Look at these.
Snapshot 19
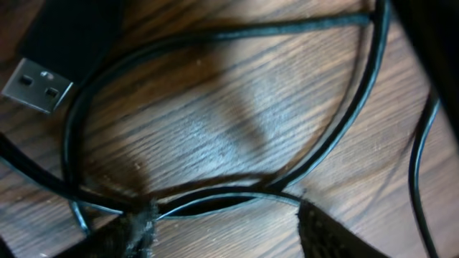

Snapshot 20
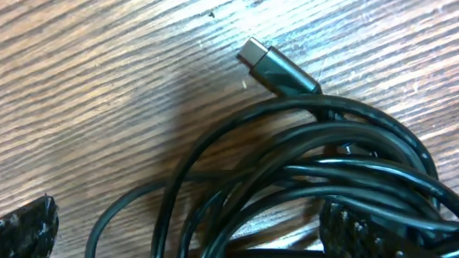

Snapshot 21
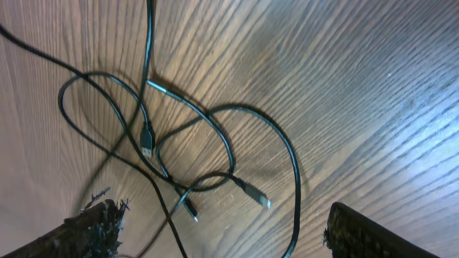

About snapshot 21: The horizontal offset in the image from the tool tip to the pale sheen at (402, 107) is 12 centimetres right.
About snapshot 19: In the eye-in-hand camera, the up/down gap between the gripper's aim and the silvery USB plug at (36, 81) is 6 centimetres up.
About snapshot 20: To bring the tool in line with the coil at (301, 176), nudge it right.
